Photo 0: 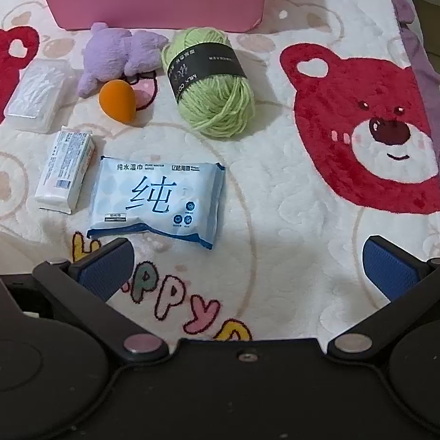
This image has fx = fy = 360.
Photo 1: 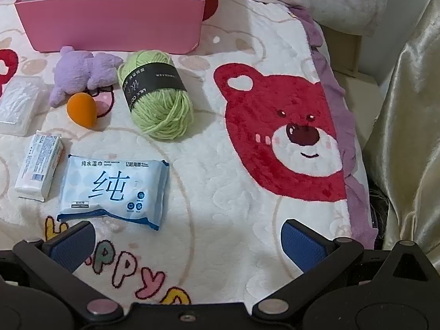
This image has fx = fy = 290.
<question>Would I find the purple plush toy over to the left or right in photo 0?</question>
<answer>Left</answer>
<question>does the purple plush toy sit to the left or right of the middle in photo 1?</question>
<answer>Left</answer>
